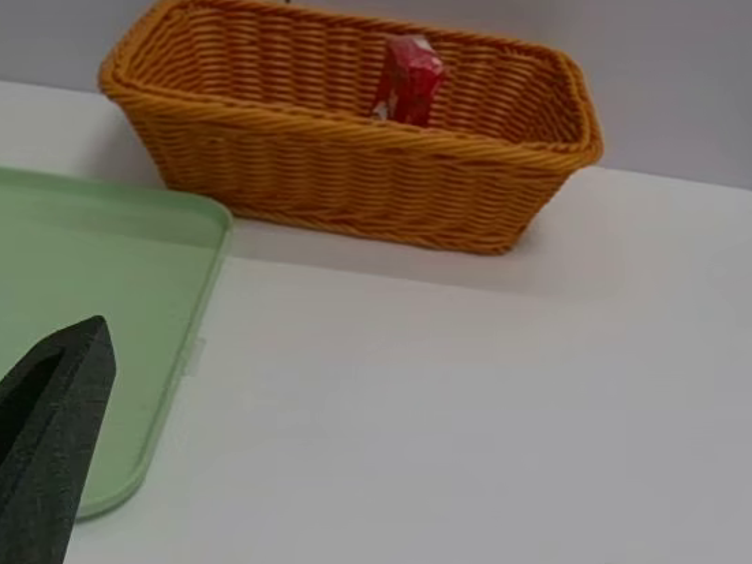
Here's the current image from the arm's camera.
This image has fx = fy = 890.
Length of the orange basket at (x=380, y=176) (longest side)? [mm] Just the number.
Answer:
272
